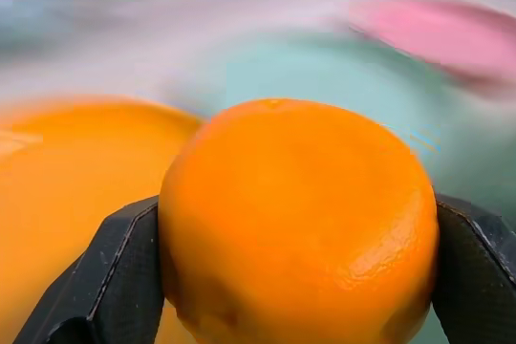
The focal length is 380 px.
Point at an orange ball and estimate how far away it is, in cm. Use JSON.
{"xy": [301, 237], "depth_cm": 7.0}
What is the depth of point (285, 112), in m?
0.092
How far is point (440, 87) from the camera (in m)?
0.321
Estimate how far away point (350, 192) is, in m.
0.076
